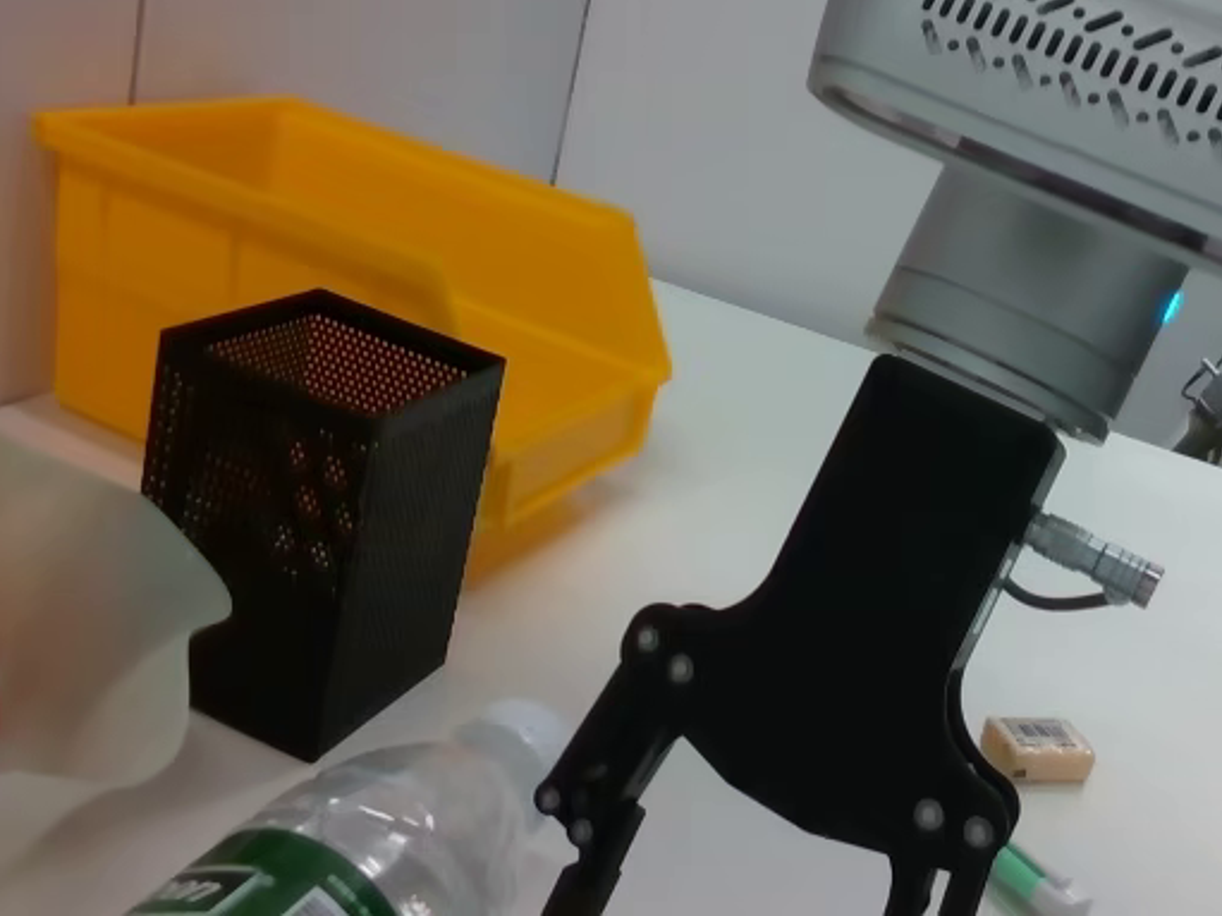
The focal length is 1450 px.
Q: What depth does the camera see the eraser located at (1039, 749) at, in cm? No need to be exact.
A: 49
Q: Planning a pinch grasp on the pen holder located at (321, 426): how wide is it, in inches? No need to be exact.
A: 4
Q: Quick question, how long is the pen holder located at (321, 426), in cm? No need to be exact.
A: 13
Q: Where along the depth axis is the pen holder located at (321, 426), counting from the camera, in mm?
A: 389
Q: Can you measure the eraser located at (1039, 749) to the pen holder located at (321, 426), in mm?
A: 264
